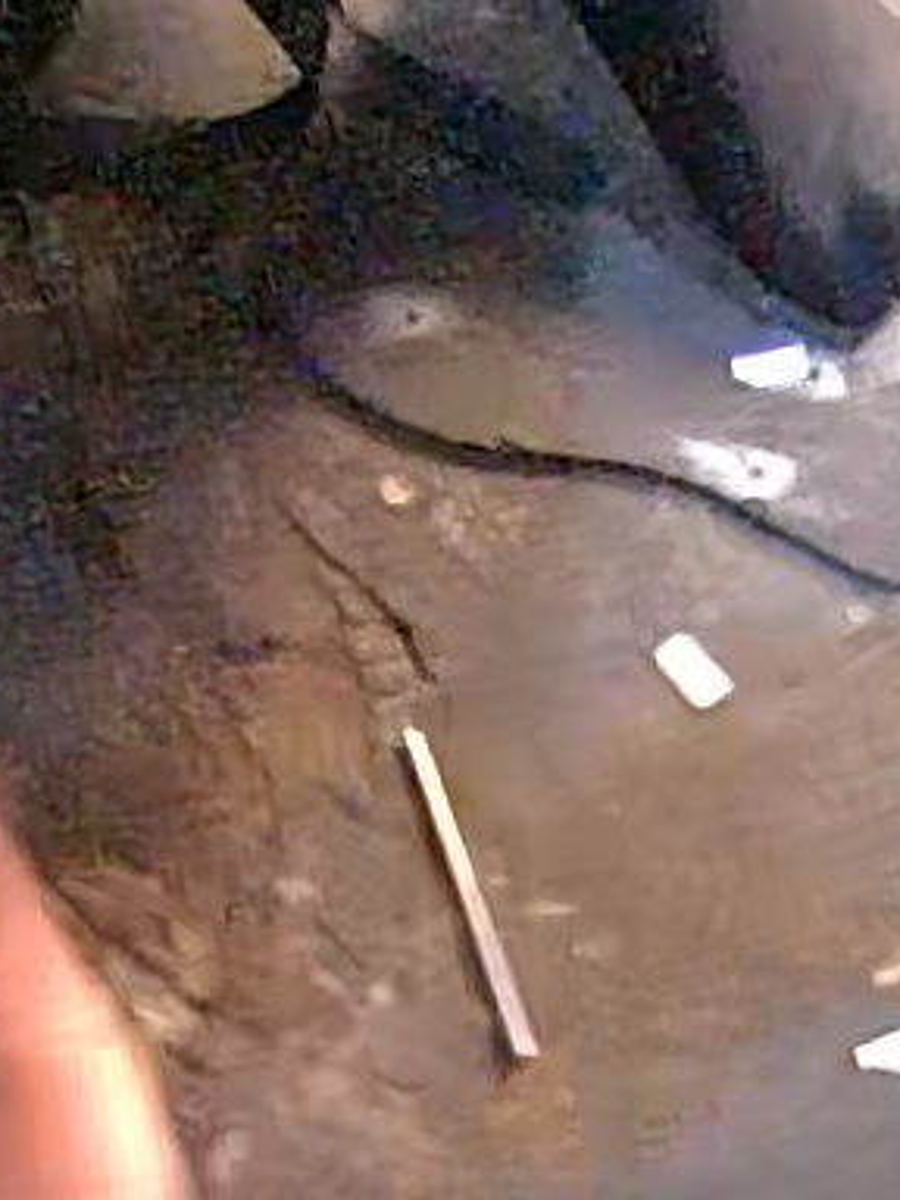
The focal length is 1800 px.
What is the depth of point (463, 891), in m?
0.539
